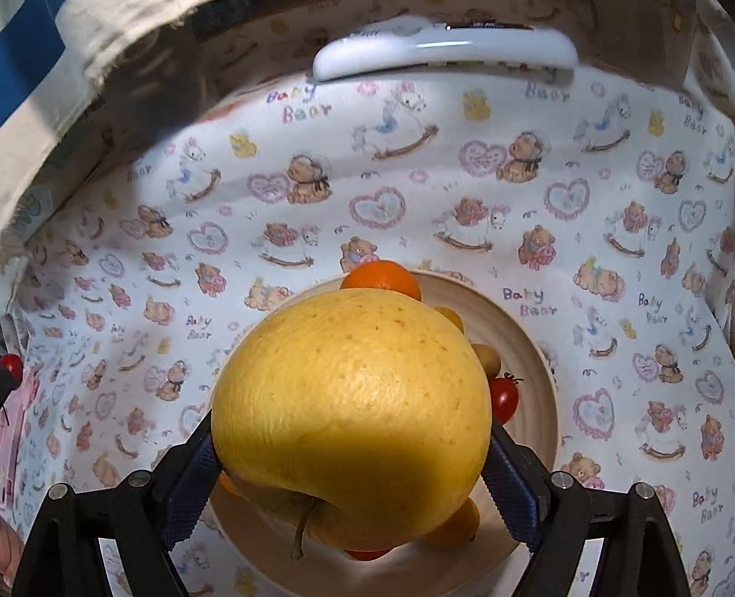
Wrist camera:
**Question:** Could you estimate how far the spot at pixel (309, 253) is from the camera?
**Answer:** 9 inches

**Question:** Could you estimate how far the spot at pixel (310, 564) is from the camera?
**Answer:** 5 inches

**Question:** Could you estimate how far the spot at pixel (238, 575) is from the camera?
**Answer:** 5 inches

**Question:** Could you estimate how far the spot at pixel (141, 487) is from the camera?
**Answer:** 2 inches

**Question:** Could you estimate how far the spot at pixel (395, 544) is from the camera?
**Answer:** 3 inches

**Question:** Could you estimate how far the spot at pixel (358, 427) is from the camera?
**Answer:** 3 inches

